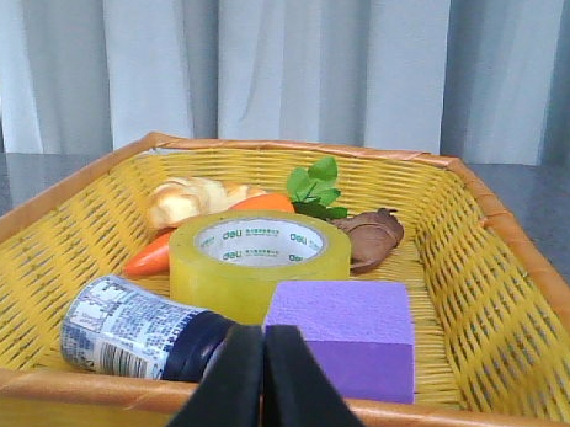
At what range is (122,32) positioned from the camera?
70.0 cm

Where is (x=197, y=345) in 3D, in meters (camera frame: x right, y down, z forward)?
(-0.038, 0.057, 0.260)

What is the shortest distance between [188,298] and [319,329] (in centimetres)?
11.0

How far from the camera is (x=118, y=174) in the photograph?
1.406 ft

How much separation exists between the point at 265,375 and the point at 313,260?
230 millimetres

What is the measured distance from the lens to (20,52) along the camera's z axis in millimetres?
715

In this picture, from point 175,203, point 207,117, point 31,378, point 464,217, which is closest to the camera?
point 31,378

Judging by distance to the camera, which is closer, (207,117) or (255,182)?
(255,182)

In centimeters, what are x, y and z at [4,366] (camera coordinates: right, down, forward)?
(-13.8, 7.5, 29.5)

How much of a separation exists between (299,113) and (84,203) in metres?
0.384

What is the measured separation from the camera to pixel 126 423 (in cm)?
20.3

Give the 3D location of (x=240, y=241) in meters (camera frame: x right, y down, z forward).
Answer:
(-0.028, 0.018, 0.384)

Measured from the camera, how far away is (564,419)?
0.710 ft

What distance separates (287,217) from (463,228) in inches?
4.55

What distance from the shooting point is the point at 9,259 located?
1.033 ft

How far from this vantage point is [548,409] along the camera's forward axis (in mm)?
228

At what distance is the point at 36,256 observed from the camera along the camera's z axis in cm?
33.4

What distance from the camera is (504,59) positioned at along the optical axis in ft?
2.259

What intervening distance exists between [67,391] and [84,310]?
0.101m

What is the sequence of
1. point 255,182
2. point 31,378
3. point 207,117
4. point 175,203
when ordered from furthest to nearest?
point 207,117
point 255,182
point 175,203
point 31,378

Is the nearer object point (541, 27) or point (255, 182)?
point (255, 182)

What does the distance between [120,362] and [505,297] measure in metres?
0.186

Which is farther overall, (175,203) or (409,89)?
(409,89)
